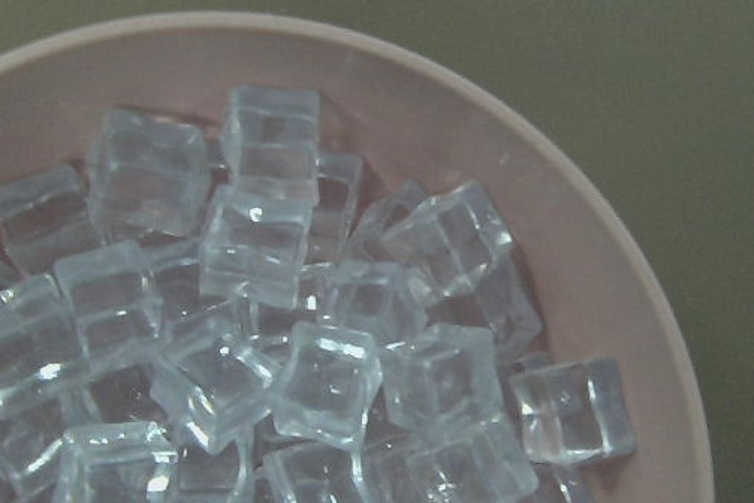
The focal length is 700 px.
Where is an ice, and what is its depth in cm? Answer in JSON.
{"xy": [39, 210], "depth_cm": 17.2}
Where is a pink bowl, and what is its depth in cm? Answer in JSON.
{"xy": [26, 110], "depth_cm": 15.6}
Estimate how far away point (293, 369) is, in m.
0.174
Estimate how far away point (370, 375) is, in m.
0.175
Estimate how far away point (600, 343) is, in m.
0.176
